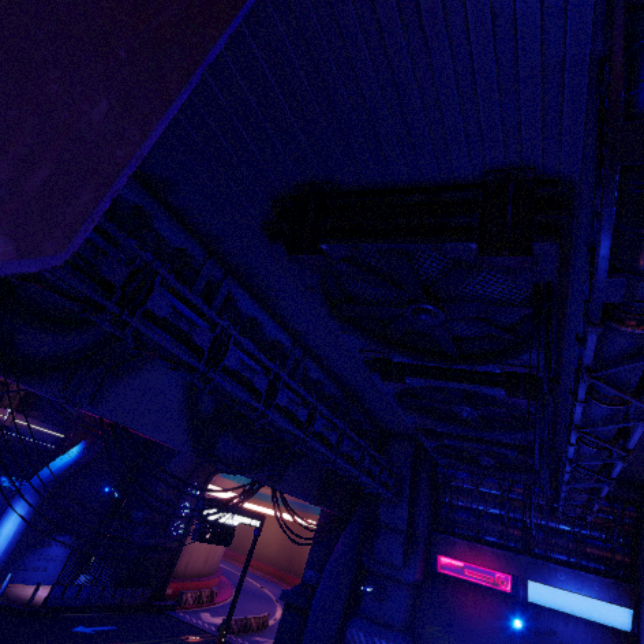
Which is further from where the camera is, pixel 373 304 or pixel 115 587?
pixel 115 587

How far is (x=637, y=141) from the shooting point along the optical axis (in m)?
3.51

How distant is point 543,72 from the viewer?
195 inches

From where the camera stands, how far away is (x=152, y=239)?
11.4 metres

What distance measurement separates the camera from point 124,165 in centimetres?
275

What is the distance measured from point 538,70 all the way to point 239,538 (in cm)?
8144

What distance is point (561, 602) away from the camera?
2146cm

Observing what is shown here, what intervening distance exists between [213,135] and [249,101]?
48.3 inches

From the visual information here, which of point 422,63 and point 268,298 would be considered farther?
point 268,298

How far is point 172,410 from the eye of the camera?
46.8 feet

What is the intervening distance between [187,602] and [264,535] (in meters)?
38.8

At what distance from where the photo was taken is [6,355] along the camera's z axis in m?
9.30

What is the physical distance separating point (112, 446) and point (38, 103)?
3593 centimetres

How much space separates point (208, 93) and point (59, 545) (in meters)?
33.9

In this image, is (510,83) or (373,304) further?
(373,304)

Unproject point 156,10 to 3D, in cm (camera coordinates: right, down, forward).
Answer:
(-106, -203, 282)

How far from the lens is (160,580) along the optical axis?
35.0 meters

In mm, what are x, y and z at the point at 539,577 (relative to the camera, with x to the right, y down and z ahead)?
(10965, 12738, 21734)

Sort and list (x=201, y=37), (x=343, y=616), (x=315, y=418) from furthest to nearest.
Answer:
(x=343, y=616) > (x=315, y=418) > (x=201, y=37)

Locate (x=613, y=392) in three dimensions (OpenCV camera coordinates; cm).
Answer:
(412, 98, 586)

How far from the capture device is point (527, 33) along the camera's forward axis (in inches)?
182

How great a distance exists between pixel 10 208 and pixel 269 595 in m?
58.8

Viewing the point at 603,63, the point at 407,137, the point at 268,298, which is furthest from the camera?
the point at 268,298
